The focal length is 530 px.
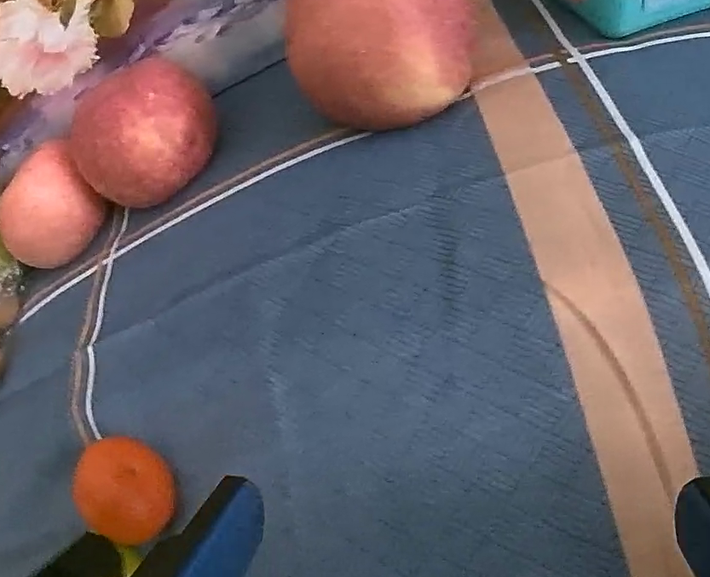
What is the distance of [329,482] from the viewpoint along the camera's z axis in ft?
0.501

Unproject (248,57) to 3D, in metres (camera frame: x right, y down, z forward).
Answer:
(-0.064, -0.128, 0.270)

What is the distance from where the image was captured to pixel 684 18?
175 millimetres

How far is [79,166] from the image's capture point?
240mm

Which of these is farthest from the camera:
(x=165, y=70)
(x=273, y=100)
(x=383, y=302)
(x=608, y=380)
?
(x=273, y=100)

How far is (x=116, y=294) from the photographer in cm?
23.8

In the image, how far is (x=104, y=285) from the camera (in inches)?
9.73

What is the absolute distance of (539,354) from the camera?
0.139 m

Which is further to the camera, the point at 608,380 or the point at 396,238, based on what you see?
the point at 396,238

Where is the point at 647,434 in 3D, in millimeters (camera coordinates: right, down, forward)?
(75, 38, 117)

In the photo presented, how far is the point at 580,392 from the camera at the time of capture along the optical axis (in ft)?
0.425

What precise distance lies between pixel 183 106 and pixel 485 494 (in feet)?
0.676

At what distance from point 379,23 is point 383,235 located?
0.075m

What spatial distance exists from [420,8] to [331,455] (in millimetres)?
151

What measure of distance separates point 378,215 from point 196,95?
0.389 ft

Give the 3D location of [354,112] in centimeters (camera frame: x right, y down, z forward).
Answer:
(-0.2, -6.7, 19.4)

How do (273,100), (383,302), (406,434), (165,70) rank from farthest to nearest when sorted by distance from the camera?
(273,100)
(165,70)
(383,302)
(406,434)

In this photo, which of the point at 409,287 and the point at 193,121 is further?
the point at 193,121

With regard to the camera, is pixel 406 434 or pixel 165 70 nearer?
pixel 406 434

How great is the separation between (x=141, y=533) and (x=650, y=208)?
0.201 meters

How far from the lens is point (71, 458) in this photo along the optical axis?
8.30 inches

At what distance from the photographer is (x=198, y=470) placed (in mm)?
176

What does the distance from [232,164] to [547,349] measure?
17.2cm
